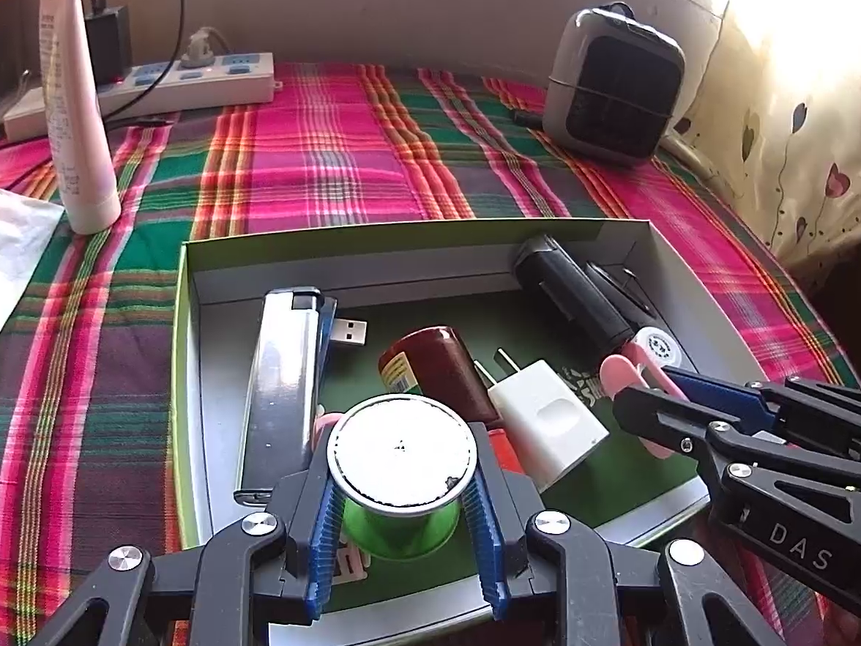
Before I do anything, I need to know how wide the silver flat case near (x=280, y=387) is. Tell me briefly.
=> 0.022 metres
If I'm looking through this camera, how far away is the USB stick near (x=349, y=331)? Tell me briefly.
=> Looks like 0.176 metres.
distance from the silver flat case near (x=280, y=387) to the power strip near (x=181, y=83)? Tell me briefly.
=> Around 0.302 metres.
Which one is deeper in the image, the power strip near (x=181, y=83) or the white tube near (x=72, y=101)? Answer in a sentence.
=> That would be the power strip.
Could you check which is nearer to the camera, the silver lid near (x=397, y=468) or the silver flat case near (x=280, y=387)? Answer in a sentence.
=> The silver lid is closer.
